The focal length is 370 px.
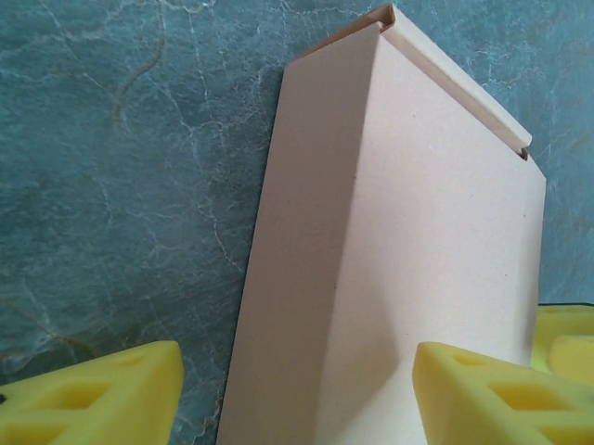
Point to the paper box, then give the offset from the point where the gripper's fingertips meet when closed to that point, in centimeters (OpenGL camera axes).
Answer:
(399,278), offset (2.8, 2.0, -0.6)

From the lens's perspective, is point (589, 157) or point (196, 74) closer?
point (196, 74)

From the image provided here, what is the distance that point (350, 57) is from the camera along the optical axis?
3.81 inches

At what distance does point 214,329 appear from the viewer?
0.109 m

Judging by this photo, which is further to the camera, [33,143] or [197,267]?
[197,267]

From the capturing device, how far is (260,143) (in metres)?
0.118

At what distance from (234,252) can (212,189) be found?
20 millimetres

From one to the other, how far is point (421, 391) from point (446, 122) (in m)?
0.077

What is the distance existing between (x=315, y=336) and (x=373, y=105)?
0.058 m

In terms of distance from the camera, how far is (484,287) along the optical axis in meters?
0.131

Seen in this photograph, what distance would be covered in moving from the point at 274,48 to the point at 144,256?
7.8cm

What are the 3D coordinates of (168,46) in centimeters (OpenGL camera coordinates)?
(-3.4, 4.8, -9.8)

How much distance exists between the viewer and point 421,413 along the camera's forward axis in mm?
88

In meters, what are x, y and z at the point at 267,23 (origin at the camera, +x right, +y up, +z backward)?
(-0.008, 0.065, -0.118)

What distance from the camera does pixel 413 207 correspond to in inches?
4.03

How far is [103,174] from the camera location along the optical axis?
0.089 m

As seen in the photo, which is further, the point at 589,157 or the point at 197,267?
the point at 589,157

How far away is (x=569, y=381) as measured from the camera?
0.225 ft
